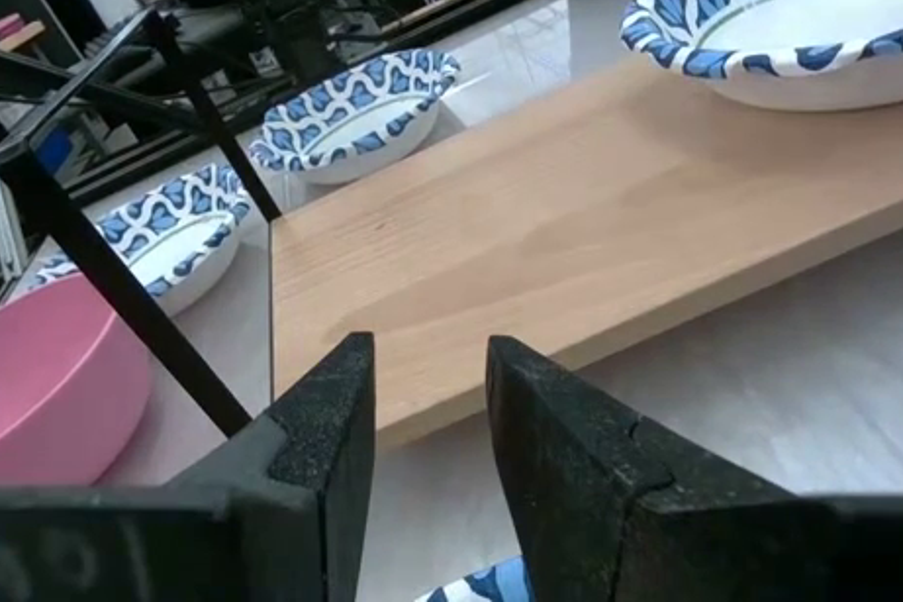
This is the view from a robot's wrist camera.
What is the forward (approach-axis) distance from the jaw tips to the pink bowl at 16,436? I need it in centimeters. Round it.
approximately 11 cm
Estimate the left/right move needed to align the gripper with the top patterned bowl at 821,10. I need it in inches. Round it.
8 in right
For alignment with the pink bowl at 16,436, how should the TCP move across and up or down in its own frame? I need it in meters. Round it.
0.16 m left, 0.10 m down
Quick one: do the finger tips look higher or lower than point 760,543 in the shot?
higher
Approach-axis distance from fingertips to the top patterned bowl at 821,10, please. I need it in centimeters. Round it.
approximately 25 cm
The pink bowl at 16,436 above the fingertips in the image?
no
